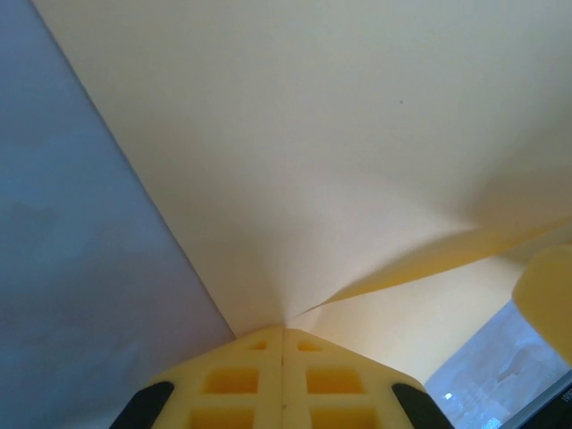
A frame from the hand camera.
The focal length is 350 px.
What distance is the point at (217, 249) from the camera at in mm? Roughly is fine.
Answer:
About 77 mm
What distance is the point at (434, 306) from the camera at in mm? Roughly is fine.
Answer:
About 136 mm
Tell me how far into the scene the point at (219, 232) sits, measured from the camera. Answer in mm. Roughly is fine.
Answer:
About 76 mm
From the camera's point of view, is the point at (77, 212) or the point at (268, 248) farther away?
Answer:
The point at (268, 248)
